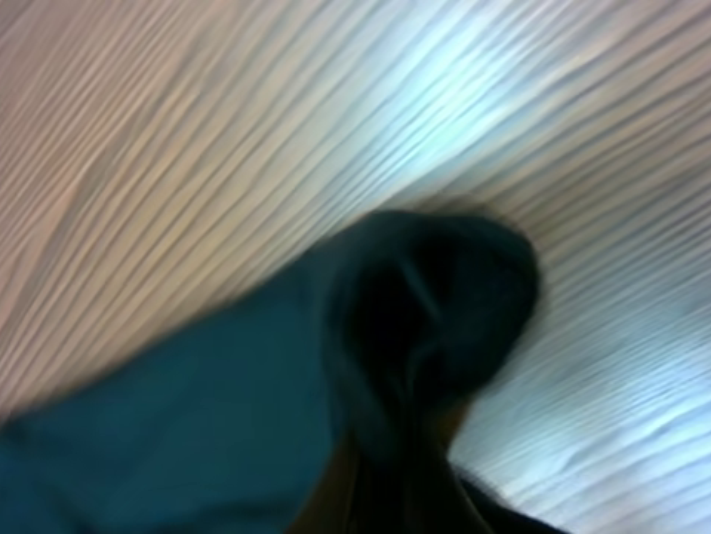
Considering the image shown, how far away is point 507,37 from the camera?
0.646ft

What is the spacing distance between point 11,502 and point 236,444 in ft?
0.750

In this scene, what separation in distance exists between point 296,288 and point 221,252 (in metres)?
0.050

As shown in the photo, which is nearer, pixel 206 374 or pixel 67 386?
pixel 206 374

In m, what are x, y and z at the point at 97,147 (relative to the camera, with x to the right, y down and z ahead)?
(-0.147, -0.068, 0.281)

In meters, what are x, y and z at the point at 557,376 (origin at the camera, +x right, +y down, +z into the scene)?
(0.100, 0.054, 0.230)

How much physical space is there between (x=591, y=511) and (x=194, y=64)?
0.309 meters

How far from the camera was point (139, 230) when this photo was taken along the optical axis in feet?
0.945

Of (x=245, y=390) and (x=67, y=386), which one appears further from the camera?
(x=67, y=386)

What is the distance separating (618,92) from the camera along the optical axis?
0.619ft

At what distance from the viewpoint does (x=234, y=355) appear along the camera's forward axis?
0.939ft

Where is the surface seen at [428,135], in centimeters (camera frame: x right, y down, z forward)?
(3.4, -6.0, 21.9)

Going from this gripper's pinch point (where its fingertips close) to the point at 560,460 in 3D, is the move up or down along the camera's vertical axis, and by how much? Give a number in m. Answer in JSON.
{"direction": "down", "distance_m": 0.066}

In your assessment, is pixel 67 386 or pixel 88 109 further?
pixel 67 386

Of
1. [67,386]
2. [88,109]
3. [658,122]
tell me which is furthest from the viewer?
[67,386]

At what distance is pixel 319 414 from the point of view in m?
0.277

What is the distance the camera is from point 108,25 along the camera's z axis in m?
0.257

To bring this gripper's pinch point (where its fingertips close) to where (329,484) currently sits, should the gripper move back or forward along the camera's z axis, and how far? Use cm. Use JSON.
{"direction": "back", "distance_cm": 2.9}

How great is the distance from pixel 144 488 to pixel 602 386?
0.306 m

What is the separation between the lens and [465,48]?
0.203 m

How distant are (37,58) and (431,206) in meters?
0.236

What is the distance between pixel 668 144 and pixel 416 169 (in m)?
0.106

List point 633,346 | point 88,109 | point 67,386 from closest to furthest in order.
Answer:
1. point 633,346
2. point 88,109
3. point 67,386

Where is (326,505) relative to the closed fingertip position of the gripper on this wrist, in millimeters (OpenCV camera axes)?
(-9, -5, -34)

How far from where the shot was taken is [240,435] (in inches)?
11.92

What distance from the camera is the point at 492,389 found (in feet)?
0.798

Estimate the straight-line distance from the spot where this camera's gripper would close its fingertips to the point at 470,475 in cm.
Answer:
19.4
